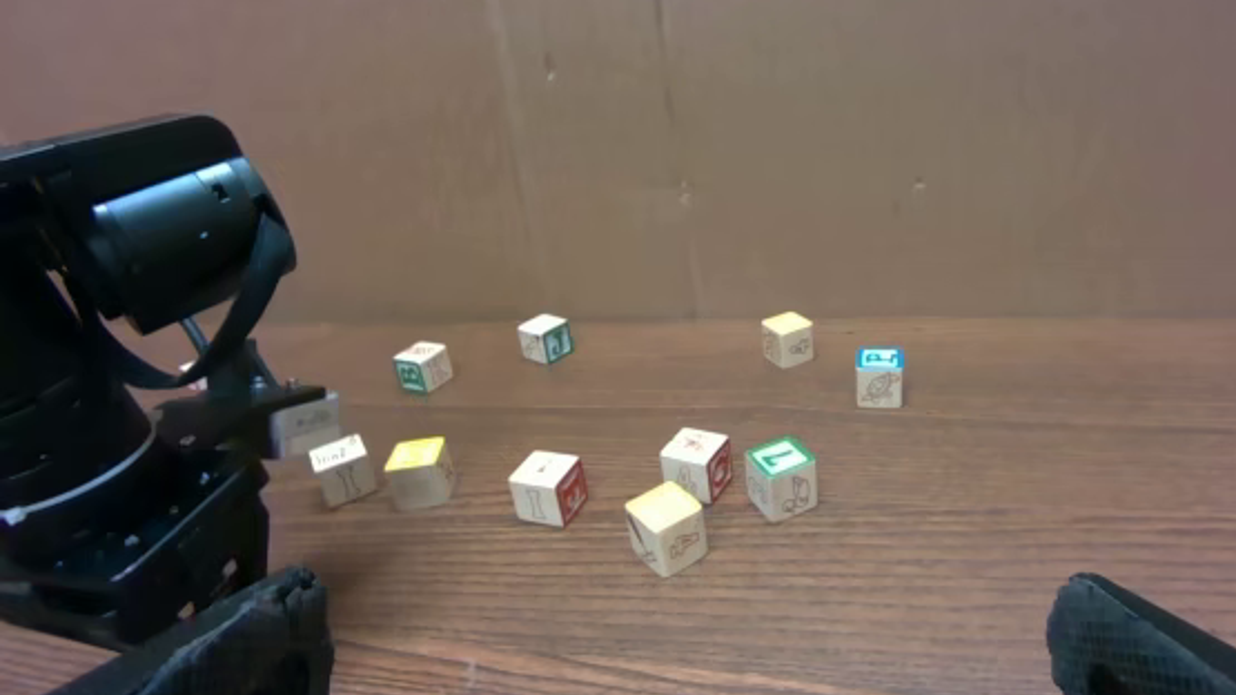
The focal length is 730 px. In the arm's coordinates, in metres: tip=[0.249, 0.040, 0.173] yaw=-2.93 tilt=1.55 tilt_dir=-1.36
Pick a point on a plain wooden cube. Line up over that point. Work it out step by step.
Plain wooden cube: pixel (664, 511)
Going straight down, the gripper lands: below the image
Offset right in the image ≈ -0.038 m
Offset up in the image ≈ 0.220 m
Image right, in the arm's axes = (cos(yaw), sin(yaw)) = (cos(-2.93), sin(-2.93)) = (-0.978, -0.210)
Image up, in the arm's axes = (-sin(yaw), cos(yaw)) = (0.210, -0.978)
Move = offset right · image right + offset up · image up = -0.038 · (-0.978, -0.210) + 0.220 · (0.210, -0.978) = (0.083, -0.207) m
Goal = tip + move = (0.249, 0.040) + (0.083, -0.207) = (0.332, -0.167) m
Length of the move = √(0.083² + (-0.207)²) = 0.223 m
Lined up before moving (within 0.02 m)? 0.223 ≥ 0.02, so no
